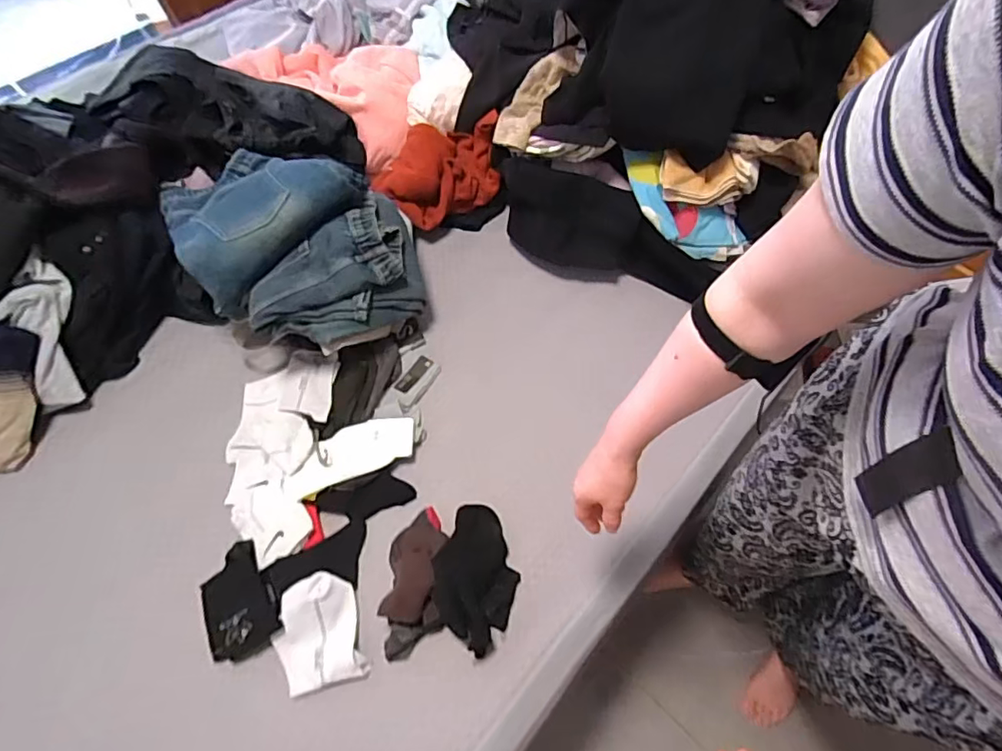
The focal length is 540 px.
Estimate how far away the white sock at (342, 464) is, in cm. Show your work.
Edges: (284, 483), (417, 427)
Real size ≈ 23.2 cm
Size in the image = √((417 - 284)² + (483 - 427)²) = 144 px
Distance = focal length · real size / size in the image = 540 · 23.2 / 144 = 87.0 cm
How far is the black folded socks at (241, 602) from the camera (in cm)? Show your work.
Edges: (235, 543), (255, 656)
Real size ≈ 16.1 cm
Size in the image = √((255 - 235)² + (656 - 543)²) = 115 px
Distance = focal length · real size / size in the image = 540 · 16.1 / 115 = 75.6 cm
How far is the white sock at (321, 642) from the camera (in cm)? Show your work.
Edges: (301, 579), (334, 686)
Real size ≈ 15.3 cm
Size in the image = √((334 - 301)² + (686 - 579)²) = 112 px
Distance = focal length · real size / size in the image = 540 · 15.3 / 112 = 73.8 cm
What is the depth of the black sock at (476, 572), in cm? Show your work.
Edges: (494, 511), (458, 639)
Real size ≈ 19.3 cm
Size in the image = √((494 - 458)² + (639 - 511)²) = 133 px
Distance = focal length · real size / size in the image = 540 · 19.3 / 133 = 78.4 cm
